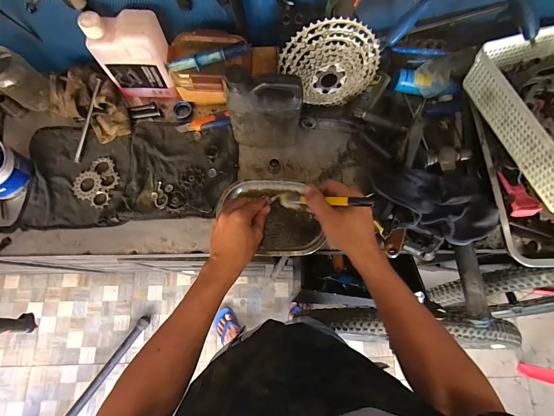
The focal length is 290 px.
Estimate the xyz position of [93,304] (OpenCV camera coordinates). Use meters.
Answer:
(-0.840, 0.440, 1.330)

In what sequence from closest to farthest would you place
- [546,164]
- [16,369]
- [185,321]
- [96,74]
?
[185,321], [546,164], [96,74], [16,369]

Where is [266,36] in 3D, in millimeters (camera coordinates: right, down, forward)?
(-20, -327, 555)

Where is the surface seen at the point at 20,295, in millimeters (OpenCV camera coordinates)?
(-1149, 391, 1303)

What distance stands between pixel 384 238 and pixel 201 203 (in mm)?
367

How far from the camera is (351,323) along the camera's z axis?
0.763 meters

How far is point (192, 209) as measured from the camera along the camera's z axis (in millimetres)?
586

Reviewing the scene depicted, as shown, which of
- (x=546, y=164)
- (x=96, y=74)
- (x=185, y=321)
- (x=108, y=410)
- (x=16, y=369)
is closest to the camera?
(x=108, y=410)

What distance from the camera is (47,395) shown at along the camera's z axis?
1.200m

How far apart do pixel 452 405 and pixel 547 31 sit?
724 millimetres

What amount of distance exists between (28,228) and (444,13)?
0.878 metres

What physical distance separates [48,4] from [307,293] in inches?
30.17

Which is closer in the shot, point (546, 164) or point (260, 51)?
point (546, 164)

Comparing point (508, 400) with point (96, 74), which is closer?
point (96, 74)

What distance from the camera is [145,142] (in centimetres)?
61.5

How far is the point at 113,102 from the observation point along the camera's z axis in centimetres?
58.4

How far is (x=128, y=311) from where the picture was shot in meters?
1.317

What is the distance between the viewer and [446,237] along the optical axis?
0.543 meters

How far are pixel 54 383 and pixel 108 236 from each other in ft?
3.669

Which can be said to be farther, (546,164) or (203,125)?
(203,125)

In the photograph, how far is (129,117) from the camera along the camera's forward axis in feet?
2.030

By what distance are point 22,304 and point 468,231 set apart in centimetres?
171.2

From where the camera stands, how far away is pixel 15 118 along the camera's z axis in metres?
0.617
